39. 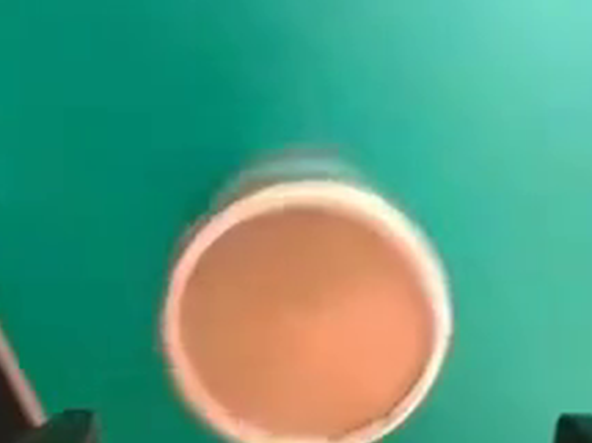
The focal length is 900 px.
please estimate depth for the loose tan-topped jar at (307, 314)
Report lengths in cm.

18.6 cm

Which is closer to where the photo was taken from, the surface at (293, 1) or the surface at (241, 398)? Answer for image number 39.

the surface at (241, 398)

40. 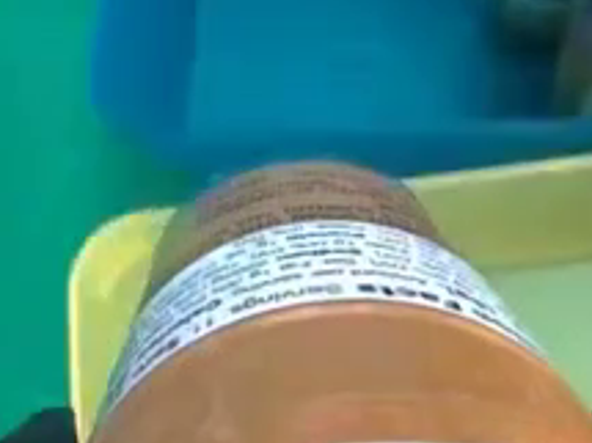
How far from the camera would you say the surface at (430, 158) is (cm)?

23.8 cm

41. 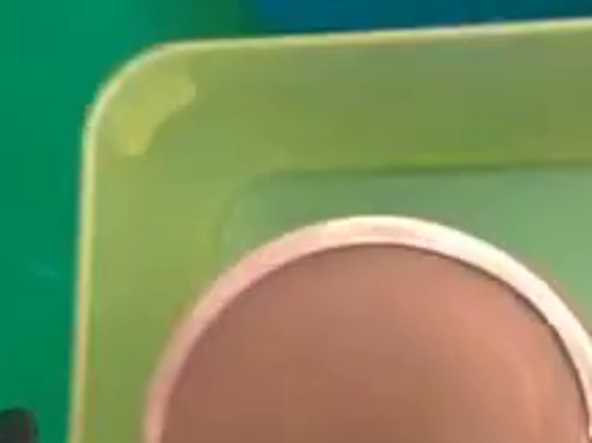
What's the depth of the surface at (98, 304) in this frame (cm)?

17.2 cm

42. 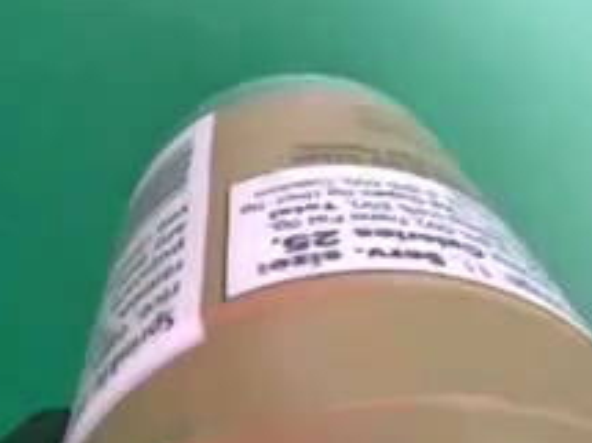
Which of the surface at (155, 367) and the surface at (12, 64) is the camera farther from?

the surface at (12, 64)

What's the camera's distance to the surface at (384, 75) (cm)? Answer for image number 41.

18.3 cm

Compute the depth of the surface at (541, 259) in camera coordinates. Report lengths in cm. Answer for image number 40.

27.3 cm

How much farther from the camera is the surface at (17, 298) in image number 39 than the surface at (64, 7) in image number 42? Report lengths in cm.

9.9 cm

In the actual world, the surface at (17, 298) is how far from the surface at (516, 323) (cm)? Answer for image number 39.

16.9 cm

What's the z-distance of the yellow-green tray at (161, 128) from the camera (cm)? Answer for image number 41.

19.0 cm

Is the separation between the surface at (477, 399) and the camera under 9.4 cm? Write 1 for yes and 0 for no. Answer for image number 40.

1

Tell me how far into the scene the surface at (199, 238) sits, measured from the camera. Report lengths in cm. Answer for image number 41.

21.8 cm

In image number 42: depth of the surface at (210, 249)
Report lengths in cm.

9.1 cm

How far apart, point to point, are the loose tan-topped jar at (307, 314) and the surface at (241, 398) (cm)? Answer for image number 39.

2.3 cm

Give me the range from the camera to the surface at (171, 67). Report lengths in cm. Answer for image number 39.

28.7 cm

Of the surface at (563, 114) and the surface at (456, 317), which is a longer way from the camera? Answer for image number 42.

the surface at (563, 114)

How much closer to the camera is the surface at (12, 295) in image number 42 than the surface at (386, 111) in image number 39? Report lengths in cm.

7.3 cm

